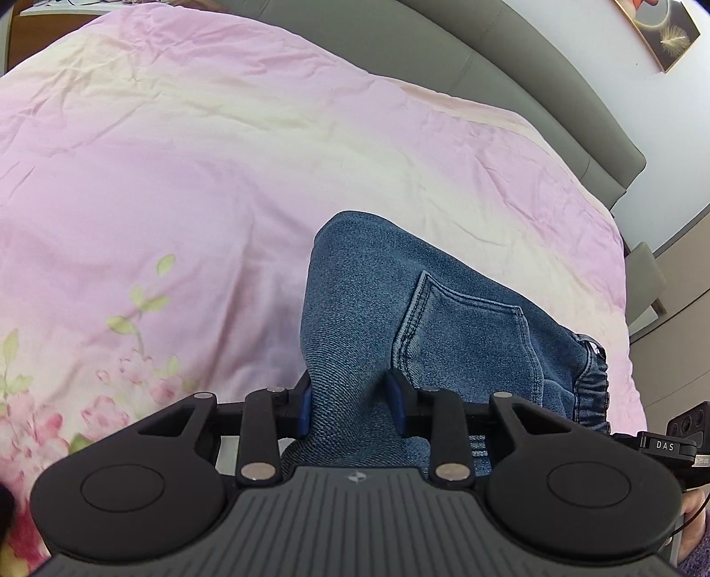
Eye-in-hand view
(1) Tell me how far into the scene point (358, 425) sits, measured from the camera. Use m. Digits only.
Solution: 0.125
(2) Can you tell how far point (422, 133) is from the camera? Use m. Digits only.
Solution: 0.615
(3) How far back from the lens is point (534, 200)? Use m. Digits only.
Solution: 0.735
